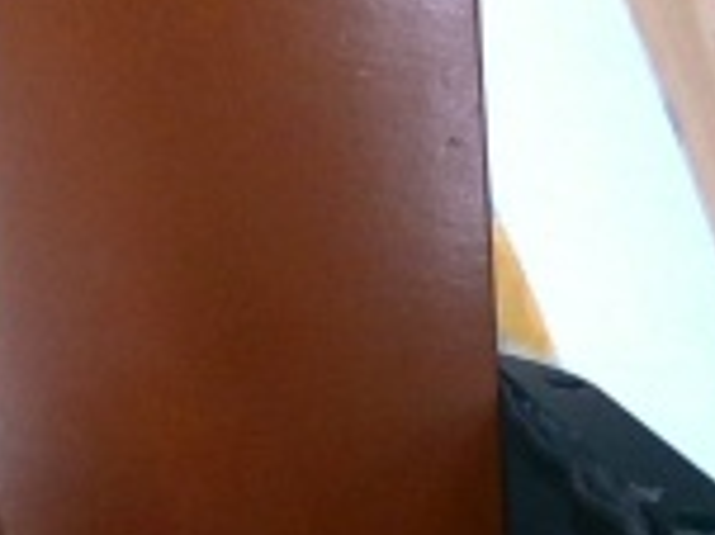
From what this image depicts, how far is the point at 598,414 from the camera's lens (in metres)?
0.089

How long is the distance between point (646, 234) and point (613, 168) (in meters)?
0.023

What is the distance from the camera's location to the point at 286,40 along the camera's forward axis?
0.291ft

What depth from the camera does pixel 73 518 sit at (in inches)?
2.96

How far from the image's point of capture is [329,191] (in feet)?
0.284

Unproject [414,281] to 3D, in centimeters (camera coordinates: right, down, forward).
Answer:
(0.4, 0.1, 8.7)

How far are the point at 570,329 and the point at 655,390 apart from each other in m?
0.033

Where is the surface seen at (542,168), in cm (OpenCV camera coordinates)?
(5.5, -3.0, 34.8)

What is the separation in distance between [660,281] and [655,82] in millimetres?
69

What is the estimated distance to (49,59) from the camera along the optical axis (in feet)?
0.278

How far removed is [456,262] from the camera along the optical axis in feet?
0.290

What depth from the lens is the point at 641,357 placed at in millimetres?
341

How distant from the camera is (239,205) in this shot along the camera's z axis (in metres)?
0.084

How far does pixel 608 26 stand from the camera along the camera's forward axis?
0.376 meters

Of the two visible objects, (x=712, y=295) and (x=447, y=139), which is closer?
(x=447, y=139)

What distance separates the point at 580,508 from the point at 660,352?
279 millimetres

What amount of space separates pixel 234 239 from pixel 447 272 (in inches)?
0.69

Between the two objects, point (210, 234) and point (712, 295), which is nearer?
point (210, 234)

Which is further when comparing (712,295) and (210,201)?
(712,295)

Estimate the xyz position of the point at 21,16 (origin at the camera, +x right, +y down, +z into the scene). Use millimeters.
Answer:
(-28, -21, 85)
